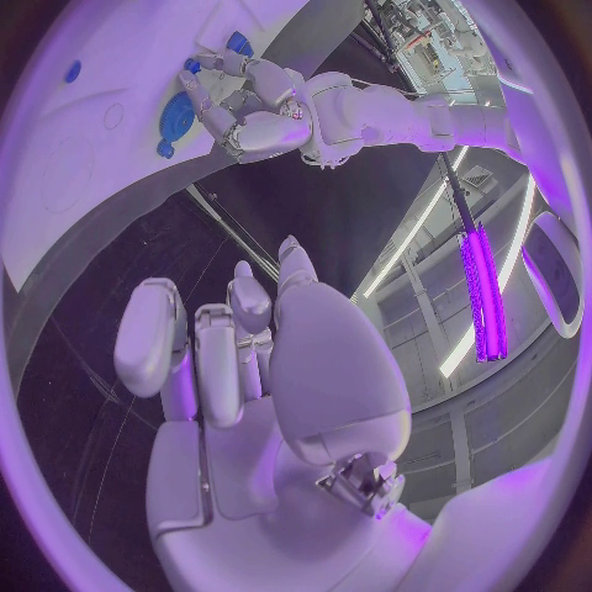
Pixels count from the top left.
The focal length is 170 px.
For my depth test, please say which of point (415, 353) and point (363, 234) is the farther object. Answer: Point (415, 353)
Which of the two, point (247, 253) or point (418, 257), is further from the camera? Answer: Point (418, 257)
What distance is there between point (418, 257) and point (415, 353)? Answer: 1482 mm
